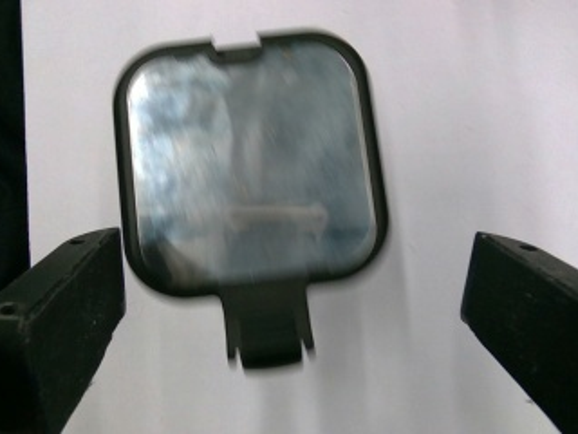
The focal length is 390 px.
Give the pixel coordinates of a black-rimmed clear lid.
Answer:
(250, 163)

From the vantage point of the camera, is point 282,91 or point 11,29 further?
point 11,29

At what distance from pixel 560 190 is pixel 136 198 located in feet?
0.688

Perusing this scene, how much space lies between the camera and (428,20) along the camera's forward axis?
0.706 feet

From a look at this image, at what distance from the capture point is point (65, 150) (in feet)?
0.625

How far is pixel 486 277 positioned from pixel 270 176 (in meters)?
0.060

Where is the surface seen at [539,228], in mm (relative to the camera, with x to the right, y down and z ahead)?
(126, 6, 210)

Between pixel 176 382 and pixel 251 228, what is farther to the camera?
pixel 176 382

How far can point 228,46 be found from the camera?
0.202 m

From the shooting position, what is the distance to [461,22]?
8.57 inches

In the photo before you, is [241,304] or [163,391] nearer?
[241,304]

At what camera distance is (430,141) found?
209mm

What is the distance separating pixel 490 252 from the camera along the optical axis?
0.268 ft

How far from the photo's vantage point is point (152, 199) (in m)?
0.111

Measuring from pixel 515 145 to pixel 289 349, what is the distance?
17.4 centimetres

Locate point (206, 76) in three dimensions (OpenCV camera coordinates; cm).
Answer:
(-2.5, -4.2, 11.5)

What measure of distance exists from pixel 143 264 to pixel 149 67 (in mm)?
58

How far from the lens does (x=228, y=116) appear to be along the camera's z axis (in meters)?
0.115
